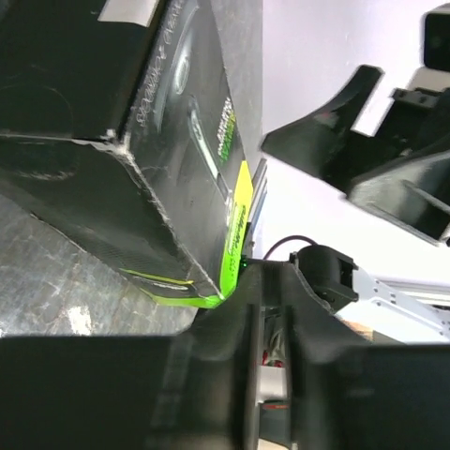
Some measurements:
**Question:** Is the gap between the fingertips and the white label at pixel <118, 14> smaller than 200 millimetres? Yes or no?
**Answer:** Yes.

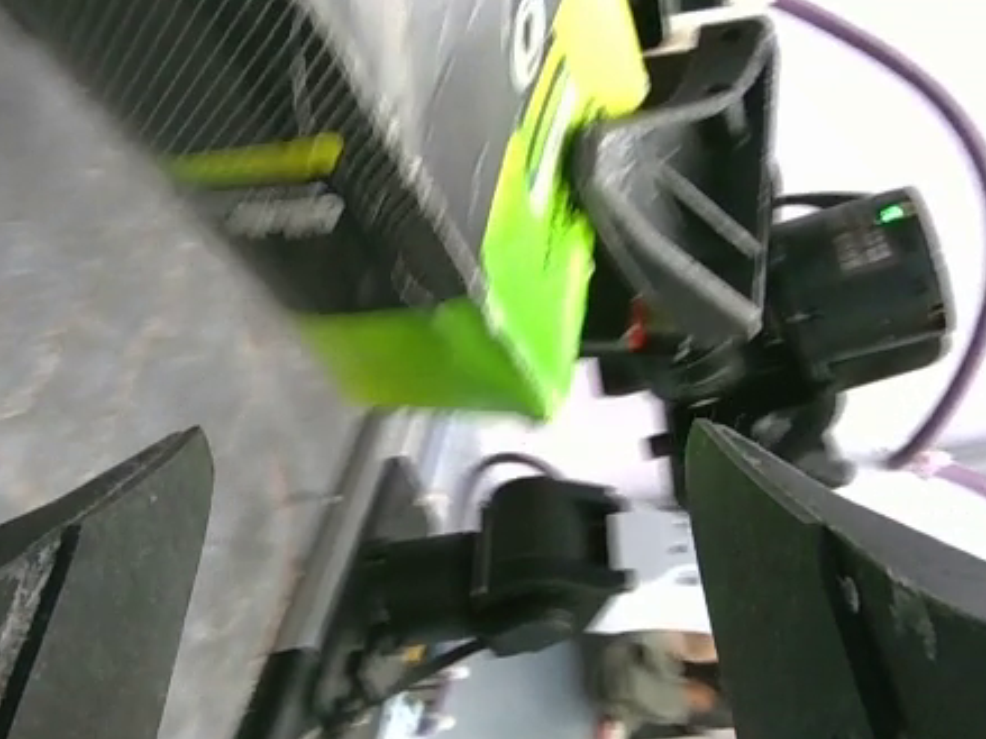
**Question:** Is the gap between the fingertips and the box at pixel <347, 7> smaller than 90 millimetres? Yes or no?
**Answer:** Yes.

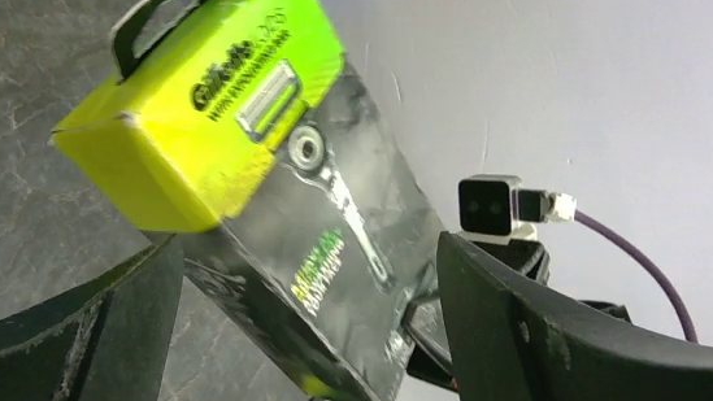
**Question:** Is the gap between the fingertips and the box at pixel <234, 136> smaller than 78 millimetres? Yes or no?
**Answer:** Yes.

